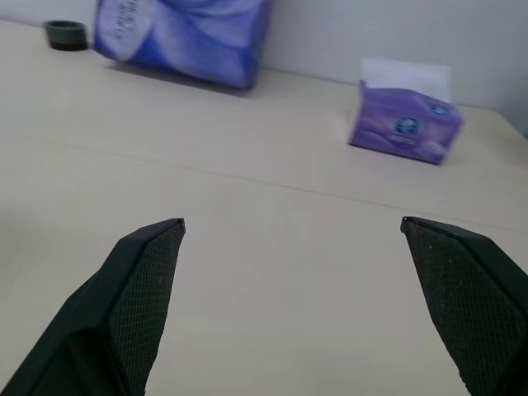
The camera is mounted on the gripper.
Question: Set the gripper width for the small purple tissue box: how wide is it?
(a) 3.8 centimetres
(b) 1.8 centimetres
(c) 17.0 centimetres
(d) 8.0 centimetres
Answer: (d)

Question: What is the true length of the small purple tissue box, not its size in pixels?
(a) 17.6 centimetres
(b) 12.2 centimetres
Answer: (b)

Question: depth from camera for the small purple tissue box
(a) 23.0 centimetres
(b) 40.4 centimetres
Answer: (b)

